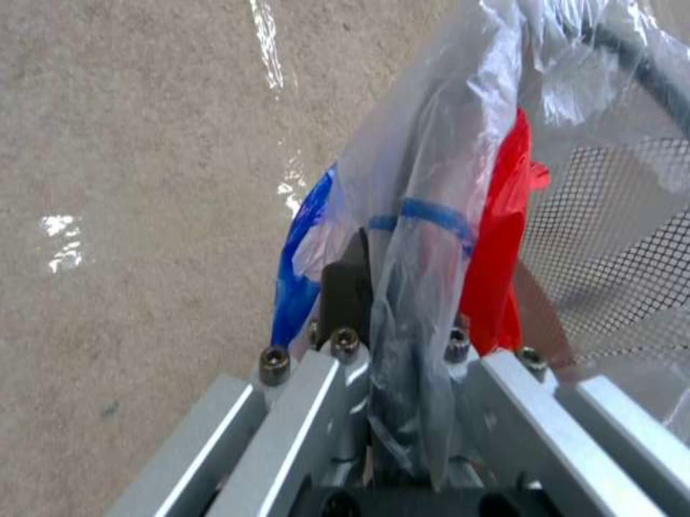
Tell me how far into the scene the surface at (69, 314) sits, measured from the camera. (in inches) 12.7
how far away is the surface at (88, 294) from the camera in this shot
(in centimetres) 33.0
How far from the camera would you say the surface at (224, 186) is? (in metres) 0.406
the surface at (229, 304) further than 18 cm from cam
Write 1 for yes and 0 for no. 1
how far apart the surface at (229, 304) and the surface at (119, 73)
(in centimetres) 22.6
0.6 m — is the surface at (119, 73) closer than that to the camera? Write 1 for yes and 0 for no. 1
